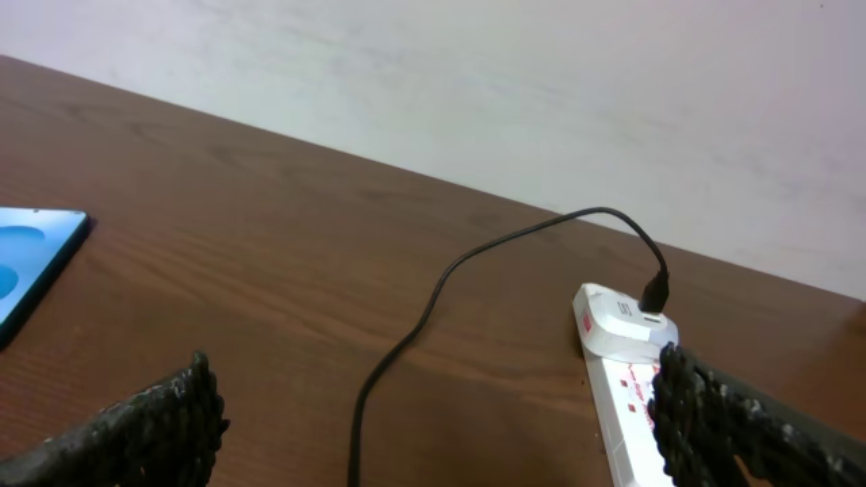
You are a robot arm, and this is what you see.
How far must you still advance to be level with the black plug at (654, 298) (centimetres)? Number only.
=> 21.8
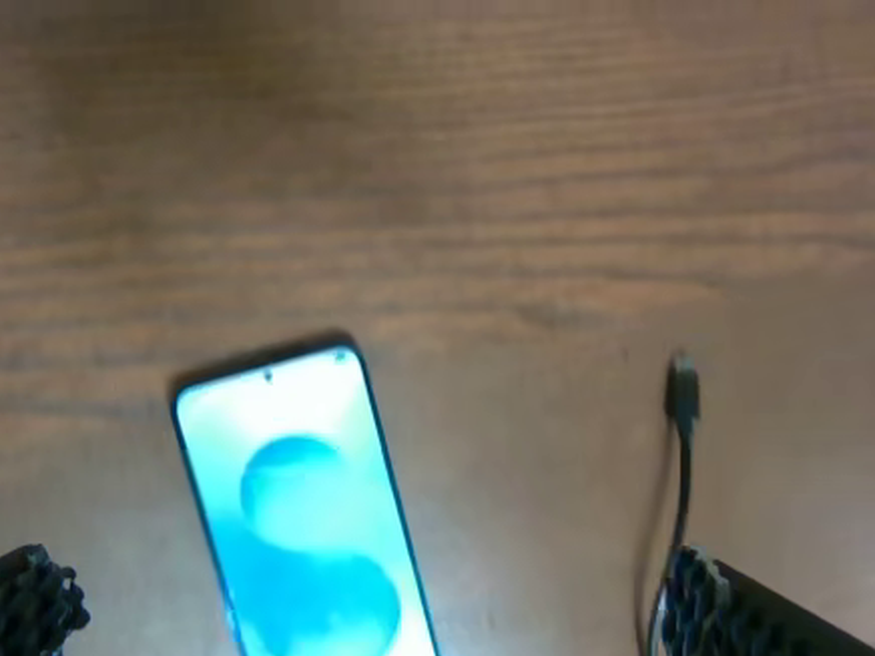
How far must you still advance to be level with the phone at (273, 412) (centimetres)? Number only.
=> 14.1
